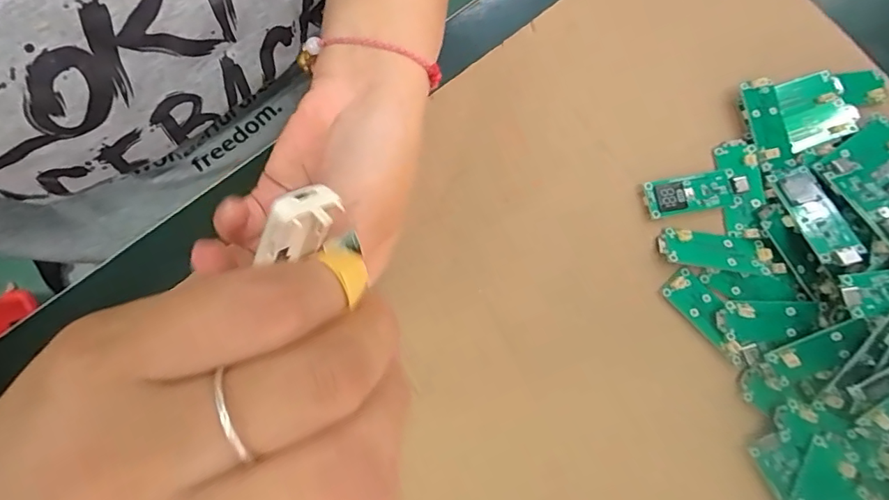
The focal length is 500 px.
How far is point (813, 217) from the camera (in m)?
0.238
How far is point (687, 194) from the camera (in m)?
0.255
